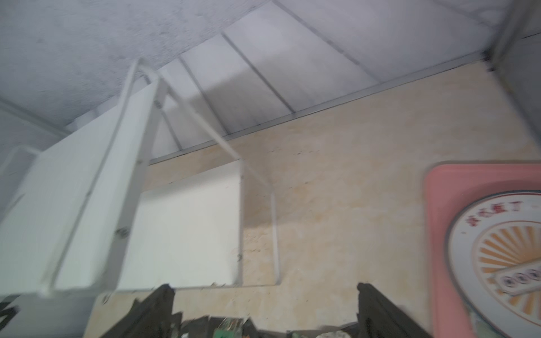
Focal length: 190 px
the pink tray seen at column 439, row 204 L-R distance from jaws = 293 mm to the right.
remaining stroke from the fingertips to the pink tray = 212 mm.
